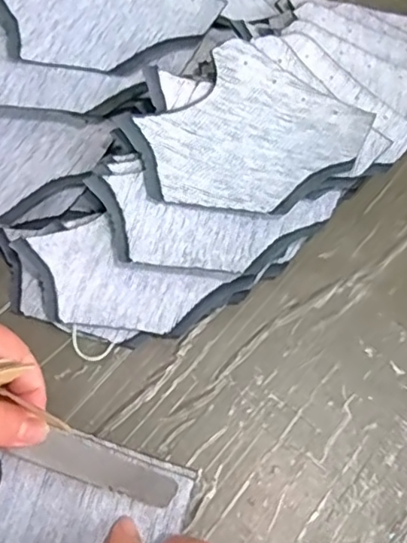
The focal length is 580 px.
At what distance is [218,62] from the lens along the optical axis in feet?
1.128

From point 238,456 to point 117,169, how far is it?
17.4 centimetres

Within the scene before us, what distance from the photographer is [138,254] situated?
0.329 m

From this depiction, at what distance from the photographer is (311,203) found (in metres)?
0.345

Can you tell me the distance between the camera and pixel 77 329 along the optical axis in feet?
1.101

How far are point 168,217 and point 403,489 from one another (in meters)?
0.197

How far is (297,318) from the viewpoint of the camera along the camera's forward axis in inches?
14.02

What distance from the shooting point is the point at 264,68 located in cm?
35.3

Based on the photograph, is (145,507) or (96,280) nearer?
(145,507)

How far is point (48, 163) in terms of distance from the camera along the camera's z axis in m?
0.352

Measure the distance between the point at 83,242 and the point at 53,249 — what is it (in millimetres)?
17

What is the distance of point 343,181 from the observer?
34.7 centimetres

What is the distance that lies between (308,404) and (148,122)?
0.185m

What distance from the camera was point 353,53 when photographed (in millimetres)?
384

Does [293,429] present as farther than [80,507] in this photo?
Yes

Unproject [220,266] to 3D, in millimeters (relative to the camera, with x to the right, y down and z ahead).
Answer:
(10, -3, 330)

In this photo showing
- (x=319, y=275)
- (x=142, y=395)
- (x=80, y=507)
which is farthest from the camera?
(x=319, y=275)

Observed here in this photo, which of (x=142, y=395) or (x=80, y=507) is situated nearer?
(x=80, y=507)

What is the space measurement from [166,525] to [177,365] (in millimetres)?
84

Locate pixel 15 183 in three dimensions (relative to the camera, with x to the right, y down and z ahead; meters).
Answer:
(-0.115, -0.054, 0.350)

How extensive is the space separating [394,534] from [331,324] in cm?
11.6

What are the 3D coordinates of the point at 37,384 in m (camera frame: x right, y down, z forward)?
(-0.083, 0.057, 0.291)

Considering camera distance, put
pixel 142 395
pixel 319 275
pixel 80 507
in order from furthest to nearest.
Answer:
pixel 319 275 > pixel 142 395 > pixel 80 507
